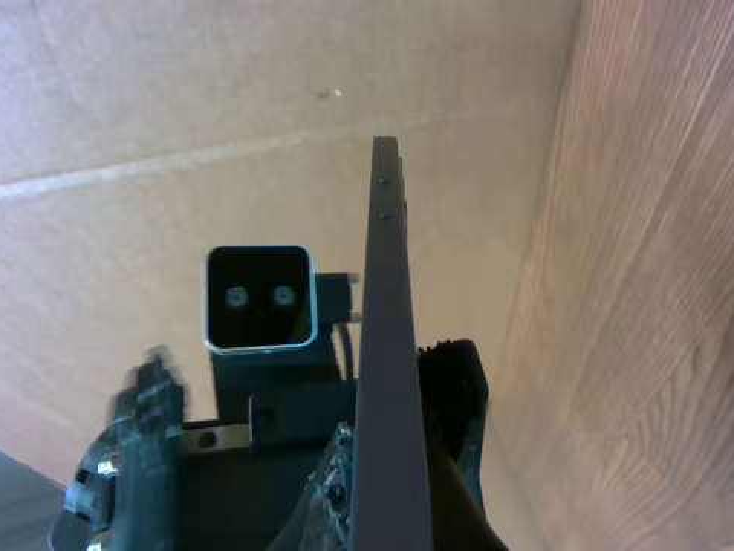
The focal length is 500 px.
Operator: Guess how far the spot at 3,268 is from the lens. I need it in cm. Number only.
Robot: 52.0
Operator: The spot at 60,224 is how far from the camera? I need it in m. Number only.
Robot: 0.495
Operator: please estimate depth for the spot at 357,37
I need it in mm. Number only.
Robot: 411
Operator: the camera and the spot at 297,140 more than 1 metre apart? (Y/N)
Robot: N
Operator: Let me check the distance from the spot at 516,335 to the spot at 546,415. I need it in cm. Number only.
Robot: 12.7
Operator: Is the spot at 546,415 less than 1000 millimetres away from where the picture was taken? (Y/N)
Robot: Y
